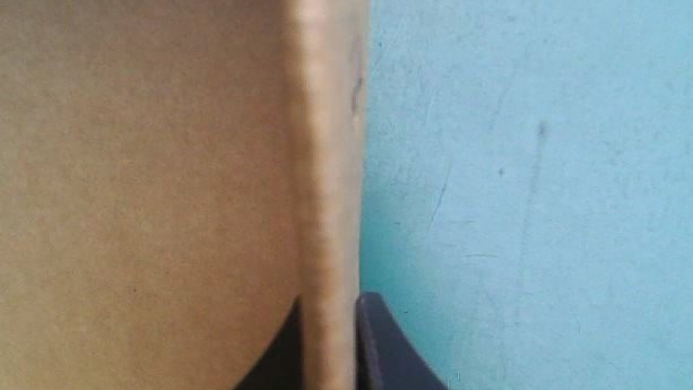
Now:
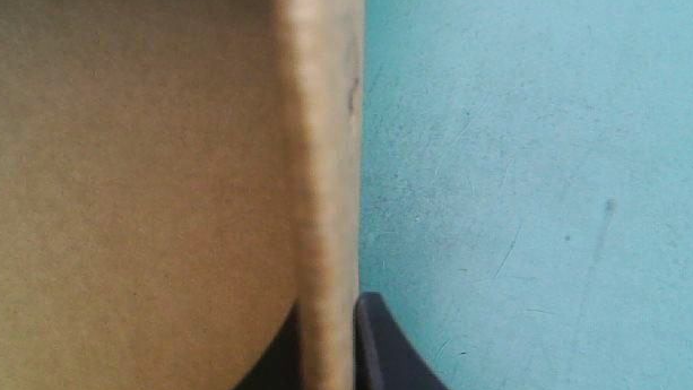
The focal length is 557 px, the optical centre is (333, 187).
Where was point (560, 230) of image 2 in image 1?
[492, 164]
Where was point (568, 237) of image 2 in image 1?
[502, 171]
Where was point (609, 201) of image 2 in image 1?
[542, 124]
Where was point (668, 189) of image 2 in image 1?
[603, 101]
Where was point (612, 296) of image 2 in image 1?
[553, 228]
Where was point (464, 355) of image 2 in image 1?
[406, 315]
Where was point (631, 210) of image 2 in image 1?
[565, 131]
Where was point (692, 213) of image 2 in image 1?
[630, 124]
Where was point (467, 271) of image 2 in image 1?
[400, 225]
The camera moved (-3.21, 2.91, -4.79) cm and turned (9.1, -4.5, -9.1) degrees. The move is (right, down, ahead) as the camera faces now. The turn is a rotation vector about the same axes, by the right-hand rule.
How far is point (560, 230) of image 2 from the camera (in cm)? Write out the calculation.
In image 1: (492, 164)
Lens distortion: small
Without the rotation = (492, 164) rotated by (-9.1, 4.5, 9.1) degrees = (537, 283)
Parallax in y = 283 - 230 = 53 px
Pixels from centre = 283 - 187 = 96 px
Depth = (focal length · move down - pixels from centre · move ahead) / parallax = (557 · 2.91 - 96 · (-4.79)) / 53 = (1620.87 - (-459.84)) / 53 = 2080.71 / 53 = 39.3 cm
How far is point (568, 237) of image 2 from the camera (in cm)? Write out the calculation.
In image 1: (502, 171)
Lens distortion: small
Without the rotation = (502, 171) rotated by (-9.1, 4.5, 9.1) degrees = (547, 292)
Parallax in y = 292 - 237 = 55 px
Pixels from centre = 292 - 187 = 105 px
Depth = (focal length · move down - pixels from centre · move ahead) / parallax = (557 · 2.91 - 105 · (-4.79)) / 55 = (1620.87 - (-502.95)) / 55 = 2123.82 / 55 = 38.6 cm
